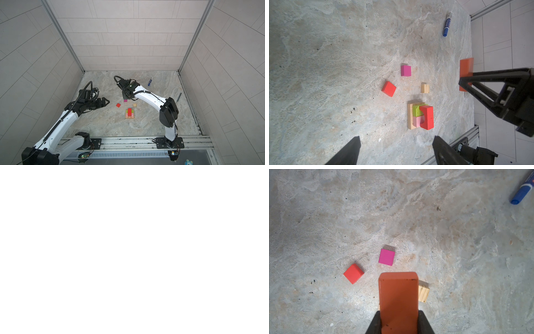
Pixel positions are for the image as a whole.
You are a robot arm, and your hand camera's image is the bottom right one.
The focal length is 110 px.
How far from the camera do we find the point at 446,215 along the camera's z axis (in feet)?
0.80

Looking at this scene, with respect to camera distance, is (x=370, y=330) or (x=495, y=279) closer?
(x=370, y=330)

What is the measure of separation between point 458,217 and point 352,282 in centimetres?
27.0

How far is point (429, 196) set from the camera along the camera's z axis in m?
0.24

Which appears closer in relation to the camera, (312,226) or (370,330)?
(370,330)

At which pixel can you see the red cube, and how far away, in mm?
(353, 273), 228 mm

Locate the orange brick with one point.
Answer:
(398,293)

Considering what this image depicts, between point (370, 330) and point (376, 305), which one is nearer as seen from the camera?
point (370, 330)

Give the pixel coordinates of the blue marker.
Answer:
(530, 181)

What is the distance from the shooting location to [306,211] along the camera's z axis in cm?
24.5

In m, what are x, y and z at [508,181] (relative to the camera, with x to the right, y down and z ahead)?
(0.233, -0.144, 0.244)

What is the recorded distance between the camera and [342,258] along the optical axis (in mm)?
243

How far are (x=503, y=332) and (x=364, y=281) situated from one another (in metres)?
0.34

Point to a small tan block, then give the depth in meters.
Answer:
[424, 293], 0.228 meters

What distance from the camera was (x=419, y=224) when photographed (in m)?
0.24

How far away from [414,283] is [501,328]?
311mm

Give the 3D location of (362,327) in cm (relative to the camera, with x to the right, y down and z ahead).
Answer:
(-9.2, 16.7, 24.1)

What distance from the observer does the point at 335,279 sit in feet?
0.80

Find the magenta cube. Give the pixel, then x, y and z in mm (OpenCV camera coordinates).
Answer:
(386, 257), at (-32, 13, 228)

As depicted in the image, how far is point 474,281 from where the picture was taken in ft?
0.80

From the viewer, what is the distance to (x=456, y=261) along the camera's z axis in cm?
24.3

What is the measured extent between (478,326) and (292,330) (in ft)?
1.44
